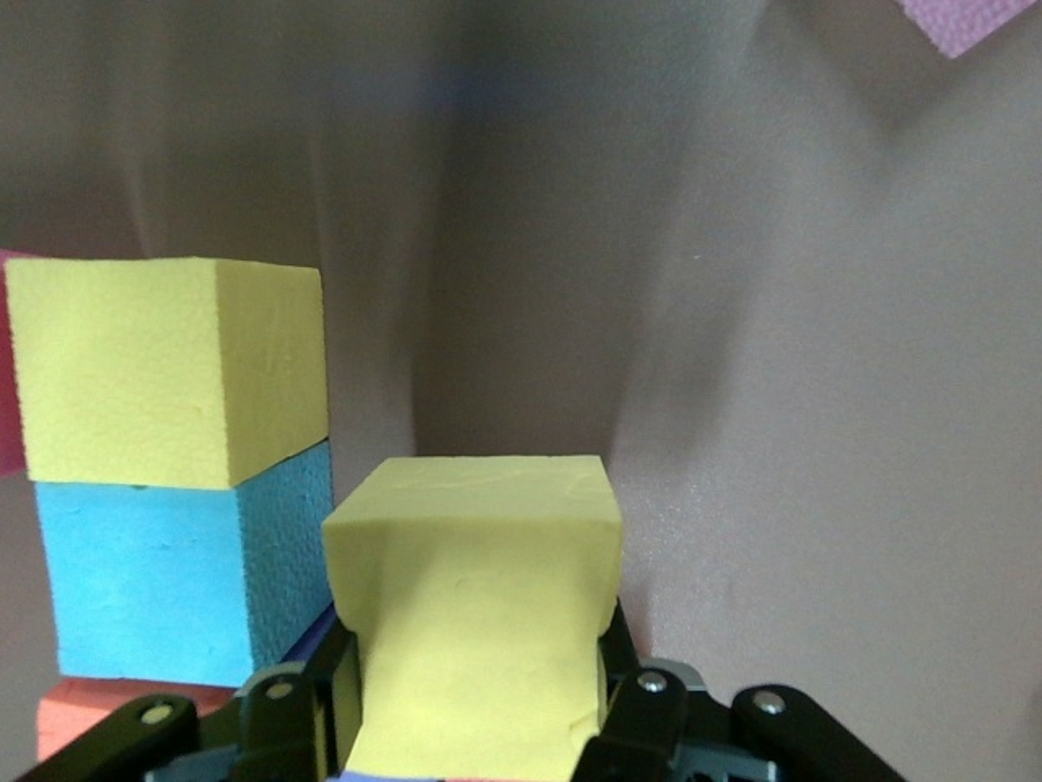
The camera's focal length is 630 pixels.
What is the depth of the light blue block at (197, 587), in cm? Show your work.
Actual size: about 5.6 cm
Edges: (184, 488), (210, 684)
Size in the image = sqrt((210 - 184)^2 + (684 - 488)^2) = 198 px
Distance from the camera = focal length * actual size / size in the image = 630 * 5.6 / 198 = 17.8 cm
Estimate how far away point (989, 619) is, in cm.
20.4
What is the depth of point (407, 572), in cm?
13.1
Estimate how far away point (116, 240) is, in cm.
21.7
